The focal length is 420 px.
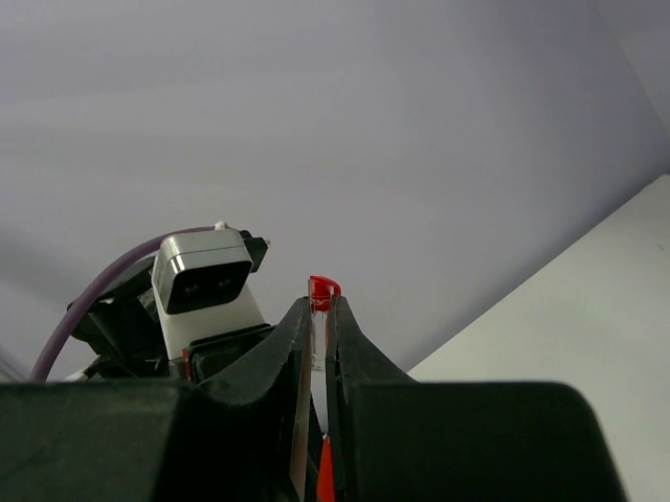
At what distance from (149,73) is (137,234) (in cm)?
22.7

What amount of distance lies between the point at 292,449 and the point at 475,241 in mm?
628

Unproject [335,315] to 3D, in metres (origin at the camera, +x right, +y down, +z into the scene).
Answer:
(0.000, 0.018, 0.122)

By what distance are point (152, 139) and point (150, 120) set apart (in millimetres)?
25

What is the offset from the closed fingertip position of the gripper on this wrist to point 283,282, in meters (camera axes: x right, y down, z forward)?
(-0.079, 0.026, 0.501)

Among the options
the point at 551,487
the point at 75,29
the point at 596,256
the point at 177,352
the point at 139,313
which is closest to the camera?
the point at 551,487

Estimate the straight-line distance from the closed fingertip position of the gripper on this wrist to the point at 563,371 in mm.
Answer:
437

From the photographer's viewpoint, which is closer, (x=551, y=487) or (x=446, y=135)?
(x=551, y=487)

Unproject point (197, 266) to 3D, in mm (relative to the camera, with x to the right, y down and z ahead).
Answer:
(-67, 6, 198)

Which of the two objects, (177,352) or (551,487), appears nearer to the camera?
(551,487)

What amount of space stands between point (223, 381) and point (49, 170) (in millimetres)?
644

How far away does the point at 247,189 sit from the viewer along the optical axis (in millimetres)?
607

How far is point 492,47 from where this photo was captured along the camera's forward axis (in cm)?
57.9

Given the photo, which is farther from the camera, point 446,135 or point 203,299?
point 446,135

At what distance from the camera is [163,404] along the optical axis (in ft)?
0.108

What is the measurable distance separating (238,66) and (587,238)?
579 mm

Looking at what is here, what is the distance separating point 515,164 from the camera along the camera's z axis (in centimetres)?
62.6

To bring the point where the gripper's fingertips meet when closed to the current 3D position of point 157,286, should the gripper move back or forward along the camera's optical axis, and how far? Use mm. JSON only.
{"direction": "forward", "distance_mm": 67}

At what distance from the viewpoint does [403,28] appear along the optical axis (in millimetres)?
565

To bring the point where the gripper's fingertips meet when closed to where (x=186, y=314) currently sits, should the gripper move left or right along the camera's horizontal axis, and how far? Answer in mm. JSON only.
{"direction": "left", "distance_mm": 76}

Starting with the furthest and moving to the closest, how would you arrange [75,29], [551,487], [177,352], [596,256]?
[596,256], [75,29], [177,352], [551,487]

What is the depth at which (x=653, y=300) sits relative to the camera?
469mm

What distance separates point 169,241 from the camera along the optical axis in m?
0.204

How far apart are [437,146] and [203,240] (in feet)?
1.574

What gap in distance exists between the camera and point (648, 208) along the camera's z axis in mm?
595

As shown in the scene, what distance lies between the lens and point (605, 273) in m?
0.553

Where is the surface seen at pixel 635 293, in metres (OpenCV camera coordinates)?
(0.361, 0.048, 0.494)
